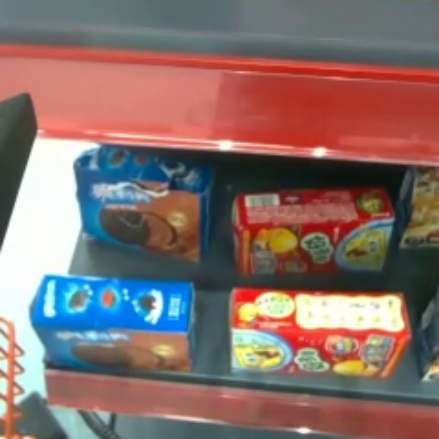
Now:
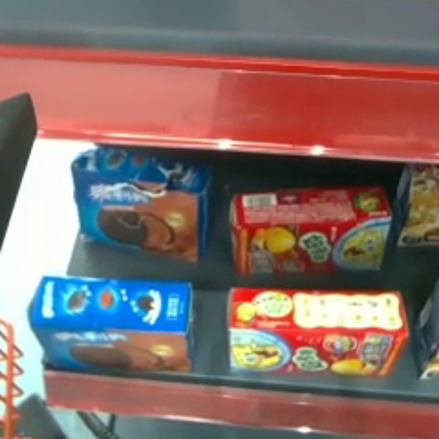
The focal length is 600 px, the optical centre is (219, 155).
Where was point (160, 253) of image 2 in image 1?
[161, 253]
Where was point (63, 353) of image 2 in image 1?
[64, 352]
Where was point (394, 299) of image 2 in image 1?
[396, 300]
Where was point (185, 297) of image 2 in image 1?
[187, 297]
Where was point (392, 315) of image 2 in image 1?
[394, 317]
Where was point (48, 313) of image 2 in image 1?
[50, 312]
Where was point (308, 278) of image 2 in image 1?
[310, 279]
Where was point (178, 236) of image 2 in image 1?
[180, 236]
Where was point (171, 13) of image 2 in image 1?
[175, 13]
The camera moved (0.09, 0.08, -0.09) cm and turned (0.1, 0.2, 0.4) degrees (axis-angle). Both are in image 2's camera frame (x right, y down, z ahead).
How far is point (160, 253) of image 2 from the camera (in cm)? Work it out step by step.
In image 1: (161, 253)
Lens distortion: small
Corrected for the turn = (161, 253) rotated by (-0.1, -0.2, -0.4) degrees = (160, 255)
Disparity in y = 255 - 253 = 2 px, too small to triangulate
Depth ~ 63.1 cm
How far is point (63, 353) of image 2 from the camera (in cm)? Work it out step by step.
In image 1: (64, 352)
Lens distortion: small
Corrected for the turn = (64, 352) rotated by (-0.1, -0.2, -0.4) degrees = (63, 354)
Disparity in y = 354 - 353 = 1 px, too small to triangulate
Depth ~ 52.7 cm
